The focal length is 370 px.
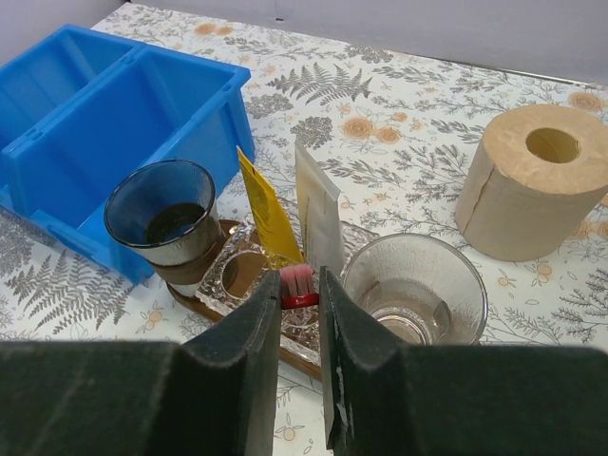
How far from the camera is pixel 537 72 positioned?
53.3cm

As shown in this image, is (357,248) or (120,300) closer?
(357,248)

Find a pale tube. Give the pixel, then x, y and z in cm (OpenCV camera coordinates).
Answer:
(318, 223), at (0.9, -0.5, 22.6)

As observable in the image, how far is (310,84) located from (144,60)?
0.228 metres

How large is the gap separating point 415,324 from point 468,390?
0.924ft

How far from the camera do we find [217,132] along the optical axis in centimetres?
39.8

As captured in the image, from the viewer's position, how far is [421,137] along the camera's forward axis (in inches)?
18.43

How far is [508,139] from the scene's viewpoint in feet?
1.018

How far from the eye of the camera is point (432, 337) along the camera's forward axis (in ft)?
0.907

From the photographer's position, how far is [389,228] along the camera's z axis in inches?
15.73

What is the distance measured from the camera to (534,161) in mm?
294

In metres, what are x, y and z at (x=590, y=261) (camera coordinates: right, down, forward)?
(0.275, 0.028, 0.355)

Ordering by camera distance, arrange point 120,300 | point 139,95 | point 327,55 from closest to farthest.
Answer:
1. point 120,300
2. point 139,95
3. point 327,55

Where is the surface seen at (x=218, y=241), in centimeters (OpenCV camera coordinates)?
(-6.8, 0.8, 29.5)

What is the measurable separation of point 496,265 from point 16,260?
526 mm

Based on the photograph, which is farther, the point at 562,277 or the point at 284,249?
the point at 562,277

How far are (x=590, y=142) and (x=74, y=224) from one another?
0.523 meters

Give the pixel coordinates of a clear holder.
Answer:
[237,271]

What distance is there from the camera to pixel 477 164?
1.070 ft
